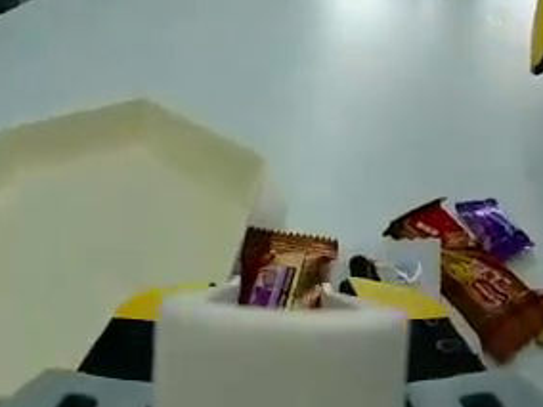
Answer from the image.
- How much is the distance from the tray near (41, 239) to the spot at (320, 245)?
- 14.5 centimeters
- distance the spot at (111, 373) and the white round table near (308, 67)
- 31.7 centimeters
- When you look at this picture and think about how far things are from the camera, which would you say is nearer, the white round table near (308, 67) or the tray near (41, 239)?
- the tray
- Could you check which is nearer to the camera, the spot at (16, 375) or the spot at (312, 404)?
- the spot at (312, 404)
